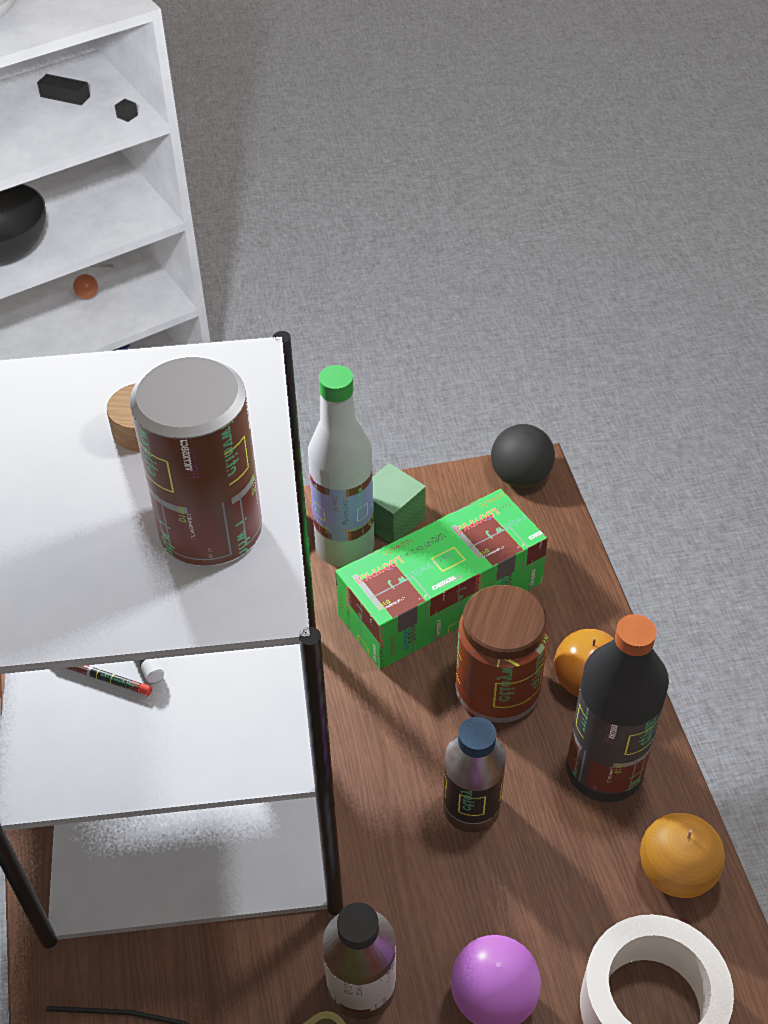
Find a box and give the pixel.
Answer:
(437, 576)

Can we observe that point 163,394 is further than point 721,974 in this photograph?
No

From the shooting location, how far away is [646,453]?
7.321 ft

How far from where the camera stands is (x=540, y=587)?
1270mm

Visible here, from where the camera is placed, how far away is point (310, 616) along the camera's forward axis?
119.4 cm

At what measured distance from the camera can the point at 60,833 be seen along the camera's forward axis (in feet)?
3.585

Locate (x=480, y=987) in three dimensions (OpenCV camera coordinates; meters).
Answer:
(0.071, 0.351, 0.948)

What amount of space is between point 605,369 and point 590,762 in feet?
4.592

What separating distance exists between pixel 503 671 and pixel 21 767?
40.6 cm

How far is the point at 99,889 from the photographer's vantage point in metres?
1.059

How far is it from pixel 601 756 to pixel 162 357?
481mm

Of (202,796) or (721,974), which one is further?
(721,974)

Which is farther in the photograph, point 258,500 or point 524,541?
point 524,541

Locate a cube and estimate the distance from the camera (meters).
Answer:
(396, 503), 1.279 meters

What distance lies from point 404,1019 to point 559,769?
25.8cm

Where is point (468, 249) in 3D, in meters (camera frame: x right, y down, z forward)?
(0.172, -0.534, 2.614)

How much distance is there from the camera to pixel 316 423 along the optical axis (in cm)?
229.0

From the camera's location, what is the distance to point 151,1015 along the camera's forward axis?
39.14 inches

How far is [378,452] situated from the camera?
224.1cm
